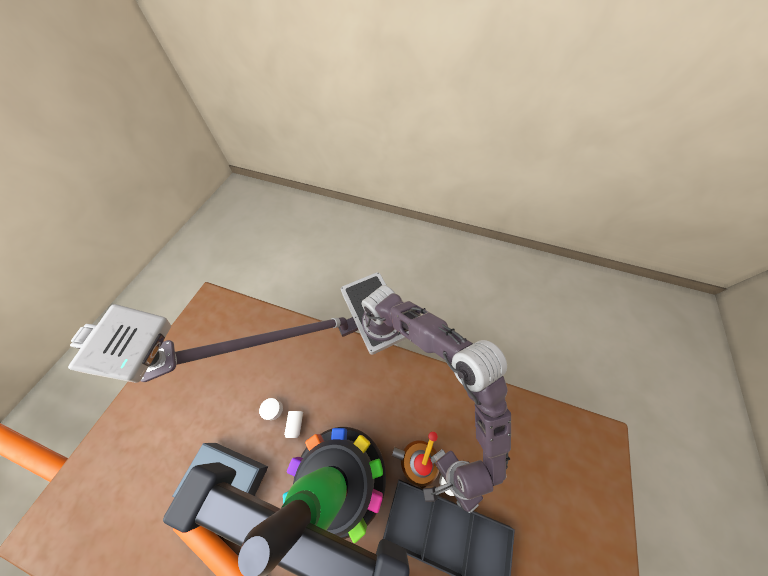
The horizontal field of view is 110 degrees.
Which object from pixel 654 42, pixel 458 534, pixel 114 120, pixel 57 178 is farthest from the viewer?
pixel 114 120

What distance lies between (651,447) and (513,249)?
1.486 m

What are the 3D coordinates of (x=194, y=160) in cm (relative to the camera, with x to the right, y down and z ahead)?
(-161.7, -108.8, 230.1)

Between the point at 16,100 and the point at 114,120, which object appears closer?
the point at 16,100

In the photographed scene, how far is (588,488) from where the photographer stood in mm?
826

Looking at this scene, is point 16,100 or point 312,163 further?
point 312,163

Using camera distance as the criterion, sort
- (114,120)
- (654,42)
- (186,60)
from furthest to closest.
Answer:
1. (186,60)
2. (114,120)
3. (654,42)

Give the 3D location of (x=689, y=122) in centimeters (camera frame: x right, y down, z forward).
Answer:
(145.0, -78.6, 128.0)

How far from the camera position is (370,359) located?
1.020 metres

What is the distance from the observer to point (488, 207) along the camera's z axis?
6.757ft

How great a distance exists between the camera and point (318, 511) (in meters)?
0.437

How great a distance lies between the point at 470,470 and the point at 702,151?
1.954 meters

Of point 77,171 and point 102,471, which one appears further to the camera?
point 77,171

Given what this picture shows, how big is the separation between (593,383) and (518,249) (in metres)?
1.084

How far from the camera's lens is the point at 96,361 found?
348mm

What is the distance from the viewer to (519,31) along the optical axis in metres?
1.215

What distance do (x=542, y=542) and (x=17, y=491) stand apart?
2562 millimetres

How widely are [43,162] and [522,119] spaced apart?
8.724ft

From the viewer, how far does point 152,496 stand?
32.34 inches

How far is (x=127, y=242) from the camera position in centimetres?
199.5

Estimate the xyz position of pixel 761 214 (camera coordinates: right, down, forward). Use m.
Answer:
(2.096, -0.408, 1.497)

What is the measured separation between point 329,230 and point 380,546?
2.183m

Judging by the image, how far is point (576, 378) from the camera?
1.733 meters
